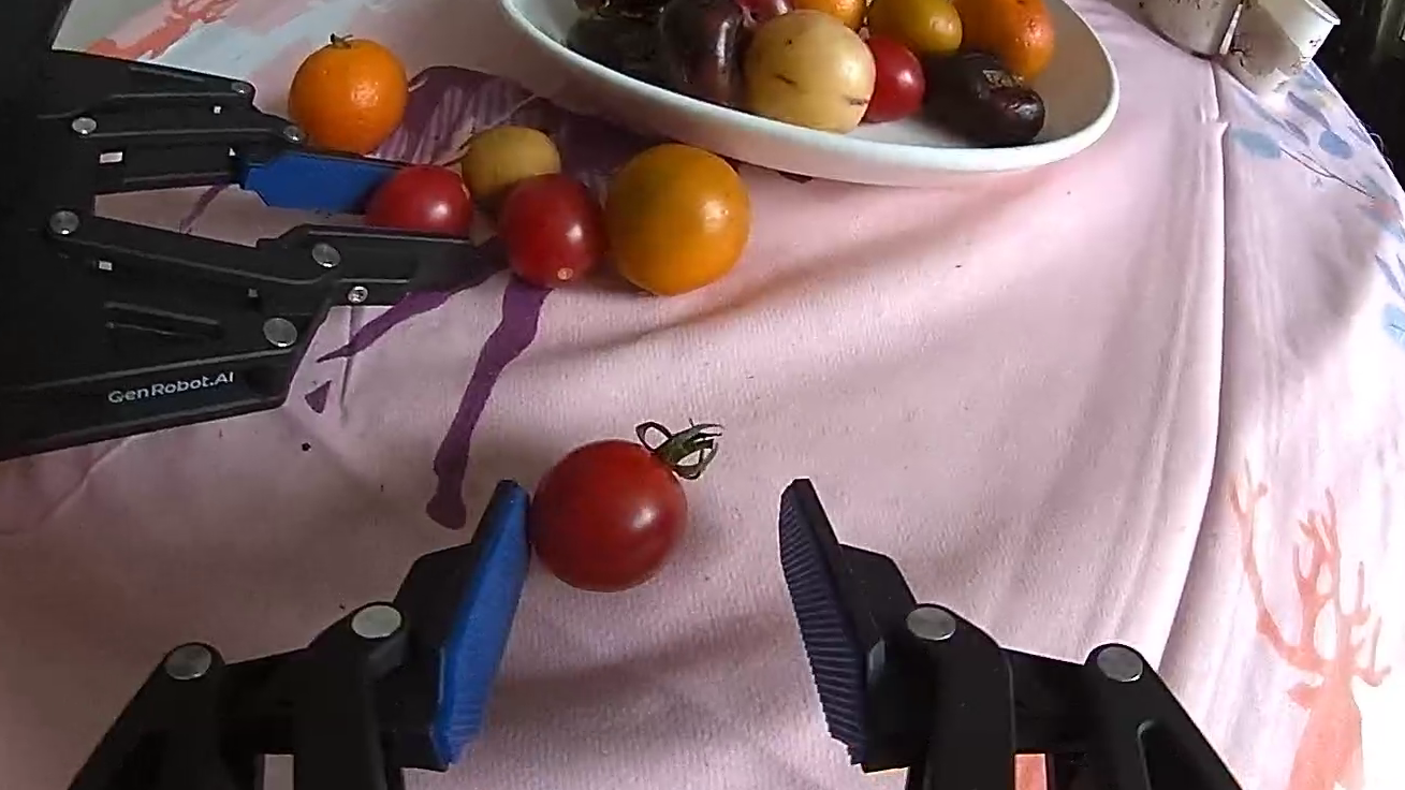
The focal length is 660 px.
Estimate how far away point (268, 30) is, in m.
0.282
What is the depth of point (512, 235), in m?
0.166
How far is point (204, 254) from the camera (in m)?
0.107
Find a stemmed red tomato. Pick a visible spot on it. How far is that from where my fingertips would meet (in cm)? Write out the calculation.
Where the fingertips would meet: pixel (665, 512), depth ≈ 12.9 cm
Stemmed red tomato: pixel (610, 514), depth ≈ 11.1 cm
Ahead = object depth - fingertip depth = 11.1 - 12.9 = -1.8 cm
Right of the fingertips ≈ -1.0 cm
Down from the fingertips ≈ -0.5 cm
Straight-line distance = √(ahead² + right² + down²) = √((-1.8)² + (-1.0)² + (-0.5)²) = 2.1 cm
